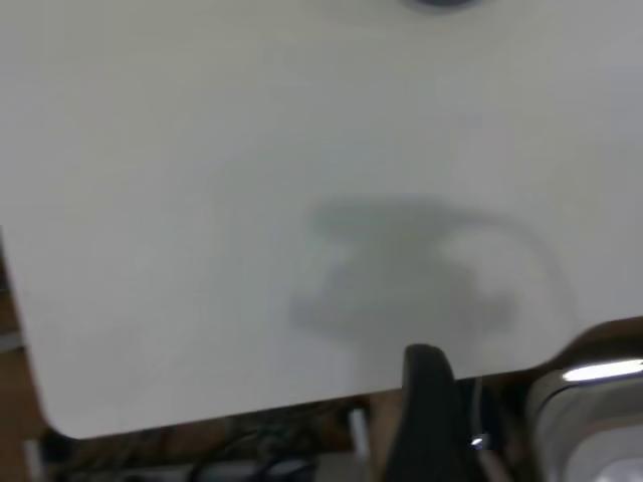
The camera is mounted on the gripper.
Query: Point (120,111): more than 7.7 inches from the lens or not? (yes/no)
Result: yes
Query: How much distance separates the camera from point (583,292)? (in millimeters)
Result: 441 millimeters
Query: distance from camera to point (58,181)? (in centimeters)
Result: 49.4 centimeters
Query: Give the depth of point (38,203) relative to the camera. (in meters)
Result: 0.498 meters
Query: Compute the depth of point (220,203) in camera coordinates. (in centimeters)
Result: 47.6 centimeters
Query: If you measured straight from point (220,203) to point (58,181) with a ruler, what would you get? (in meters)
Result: 0.134 meters
